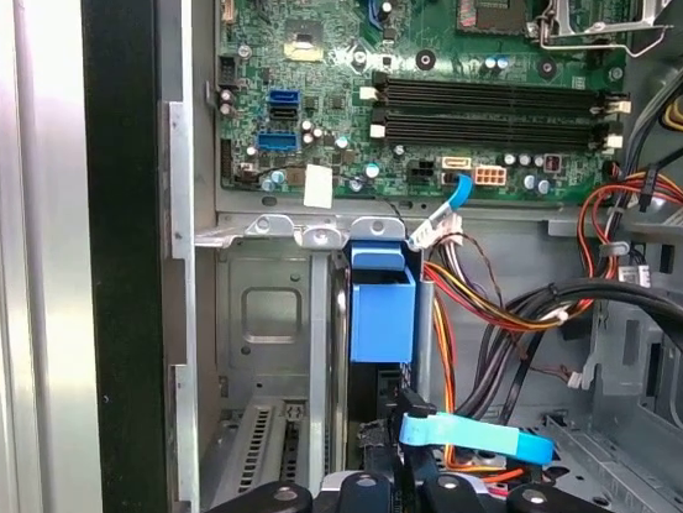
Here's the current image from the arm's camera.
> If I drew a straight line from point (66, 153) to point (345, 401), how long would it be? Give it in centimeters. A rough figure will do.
25 centimeters.
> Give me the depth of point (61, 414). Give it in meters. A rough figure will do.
0.33 meters.
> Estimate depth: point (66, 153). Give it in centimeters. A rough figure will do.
32 centimeters.
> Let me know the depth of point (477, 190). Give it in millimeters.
313 millimeters.
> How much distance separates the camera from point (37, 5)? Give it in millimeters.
307 millimeters.
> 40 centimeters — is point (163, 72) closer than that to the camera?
Yep.
